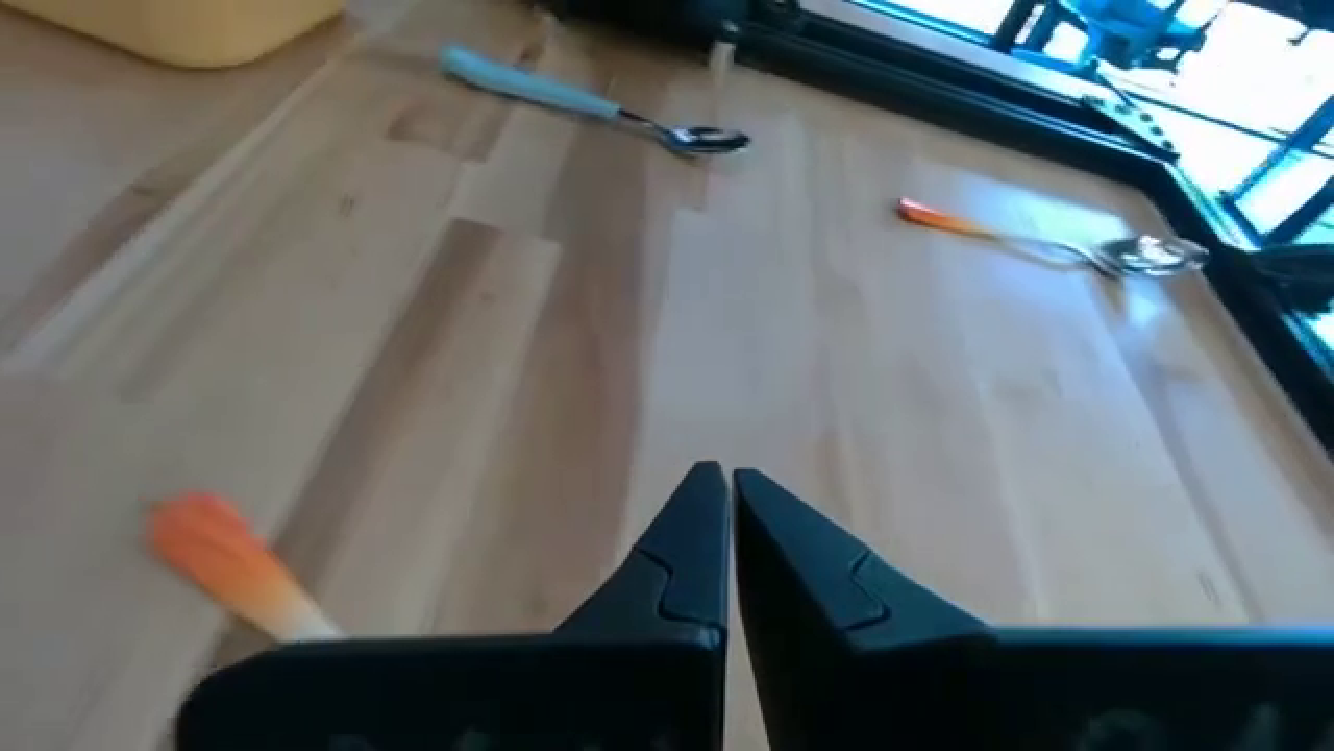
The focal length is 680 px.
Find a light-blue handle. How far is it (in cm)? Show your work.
Pixel: (488, 74)
Endpoints: (441, 57), (613, 116)
Apparent span = √((613 - 441)² + (116 - 57)²) = 182 px
Real span ≈ 8.9 cm
Depth = focal length · real span / apparent span = 680 · 8.9 / 182 = 33.3 cm
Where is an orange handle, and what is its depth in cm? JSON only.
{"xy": [913, 211], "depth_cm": 35.5}
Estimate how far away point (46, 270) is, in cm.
20.3
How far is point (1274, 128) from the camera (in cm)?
295.4
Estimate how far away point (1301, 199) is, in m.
2.72
